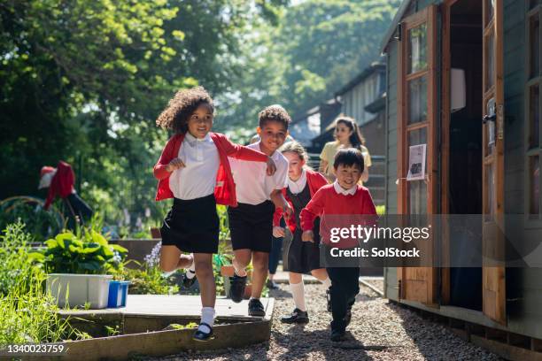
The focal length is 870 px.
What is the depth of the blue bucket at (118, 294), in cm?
657.0
